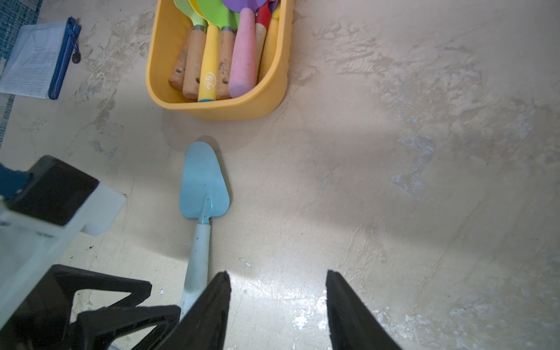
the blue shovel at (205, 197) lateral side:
left
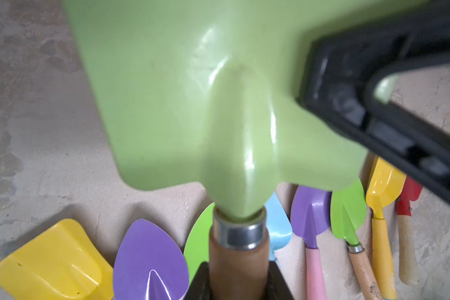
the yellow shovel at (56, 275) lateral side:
left
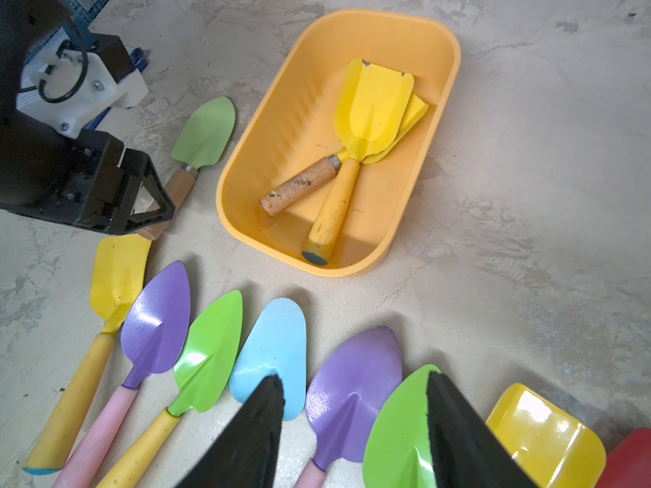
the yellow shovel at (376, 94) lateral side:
right
